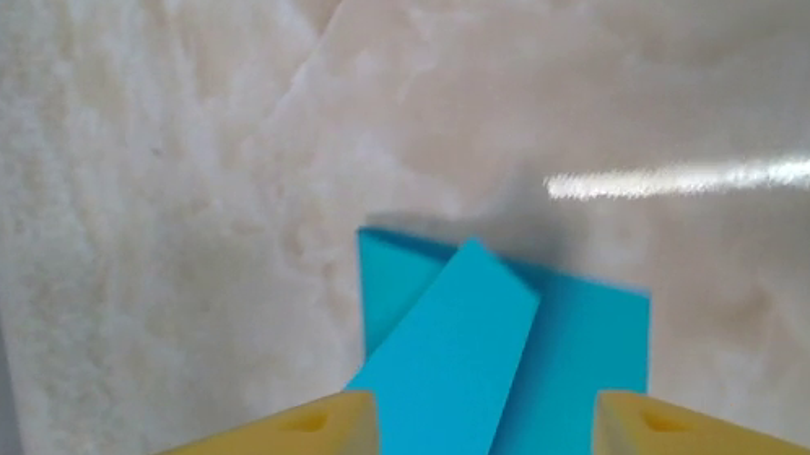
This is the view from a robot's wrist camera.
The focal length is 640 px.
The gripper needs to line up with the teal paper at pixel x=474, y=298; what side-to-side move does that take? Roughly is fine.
Left 3 mm.
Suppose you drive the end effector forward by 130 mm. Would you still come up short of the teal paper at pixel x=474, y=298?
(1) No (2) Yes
1
